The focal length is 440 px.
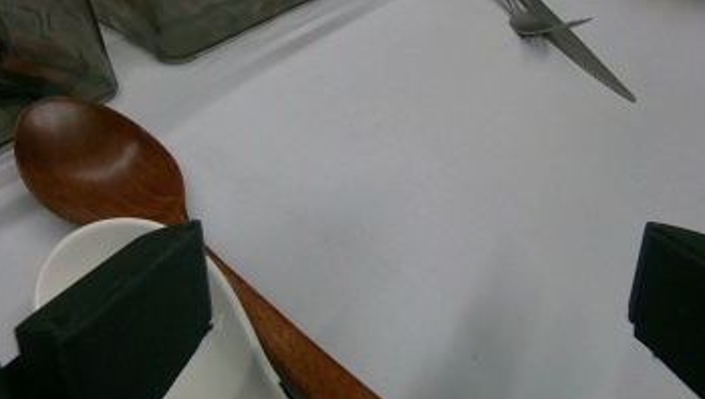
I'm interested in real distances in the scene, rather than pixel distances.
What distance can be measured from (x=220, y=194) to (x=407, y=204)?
0.072 m

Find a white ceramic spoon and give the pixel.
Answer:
[95, 258]

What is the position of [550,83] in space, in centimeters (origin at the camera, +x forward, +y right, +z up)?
(24.6, 11.5, 6.7)

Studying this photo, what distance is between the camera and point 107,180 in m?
0.151

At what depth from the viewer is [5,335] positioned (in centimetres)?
12.7

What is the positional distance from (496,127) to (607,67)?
115 mm

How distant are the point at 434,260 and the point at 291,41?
5.90 inches

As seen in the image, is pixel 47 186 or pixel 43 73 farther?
pixel 43 73

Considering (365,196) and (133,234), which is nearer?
(133,234)

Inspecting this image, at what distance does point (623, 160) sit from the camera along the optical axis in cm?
20.9

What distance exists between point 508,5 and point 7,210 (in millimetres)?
307

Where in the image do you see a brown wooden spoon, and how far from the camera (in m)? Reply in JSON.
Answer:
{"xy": [105, 168], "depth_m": 0.154}

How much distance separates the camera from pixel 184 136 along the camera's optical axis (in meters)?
0.186

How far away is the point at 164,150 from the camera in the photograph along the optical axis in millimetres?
164

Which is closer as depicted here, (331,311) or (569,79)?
(331,311)

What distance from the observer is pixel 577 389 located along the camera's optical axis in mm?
132

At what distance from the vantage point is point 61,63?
16.9cm

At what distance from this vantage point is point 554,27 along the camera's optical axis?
284mm

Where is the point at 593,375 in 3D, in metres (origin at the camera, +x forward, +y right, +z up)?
(0.136, 0.078, -0.057)
